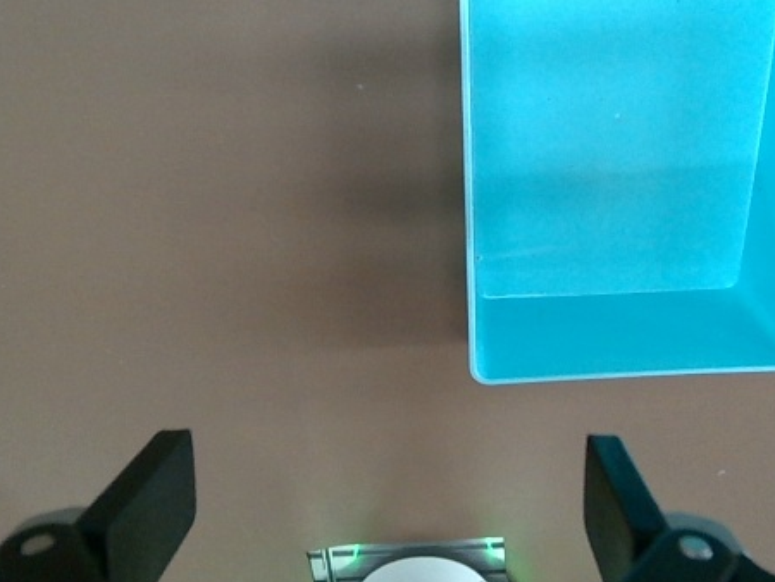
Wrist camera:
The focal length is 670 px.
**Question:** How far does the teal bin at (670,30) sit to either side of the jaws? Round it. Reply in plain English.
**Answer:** The left-right offset of the teal bin with respect to the end effector is 18 centimeters right.

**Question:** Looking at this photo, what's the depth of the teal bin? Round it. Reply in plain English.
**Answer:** From the lens, the teal bin is about 47 centimeters away.

